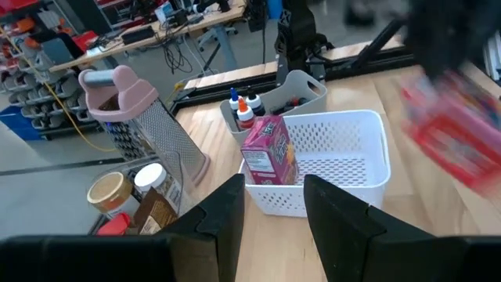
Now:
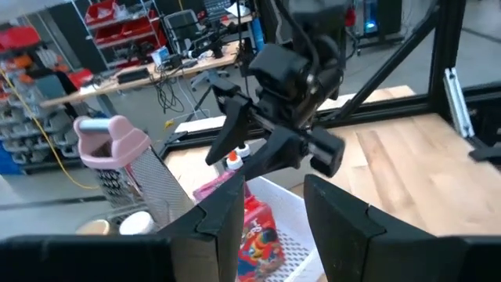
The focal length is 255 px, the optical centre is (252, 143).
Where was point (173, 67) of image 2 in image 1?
[178, 24]
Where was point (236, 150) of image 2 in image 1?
[246, 100]
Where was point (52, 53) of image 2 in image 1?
[54, 15]
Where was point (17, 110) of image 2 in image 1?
[28, 75]
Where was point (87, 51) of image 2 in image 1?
[89, 12]
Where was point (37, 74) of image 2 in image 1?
[41, 38]
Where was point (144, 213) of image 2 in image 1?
[156, 165]
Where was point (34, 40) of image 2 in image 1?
[34, 1]
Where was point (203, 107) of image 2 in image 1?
[213, 67]
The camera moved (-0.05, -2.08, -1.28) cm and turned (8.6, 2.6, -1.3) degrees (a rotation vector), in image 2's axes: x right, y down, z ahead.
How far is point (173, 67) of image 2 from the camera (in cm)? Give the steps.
Match in image 1: (178, 24)
Lens distortion: small
Corrected for the turn = (178, 24) rotated by (-8.6, -2.6, 1.3) degrees = (172, 65)
Parallax in y = 65 − 67 = -2 px, too small to triangulate
Estimated depth ≈ 208.4 cm
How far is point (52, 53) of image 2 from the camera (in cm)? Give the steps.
Match in image 1: (54, 15)
Lens distortion: small
Corrected for the turn = (54, 15) rotated by (-8.6, -2.6, 1.3) degrees = (51, 52)
Parallax in x = 51 − 52 = -1 px, too small to triangulate
Estimated depth ≈ 243.8 cm
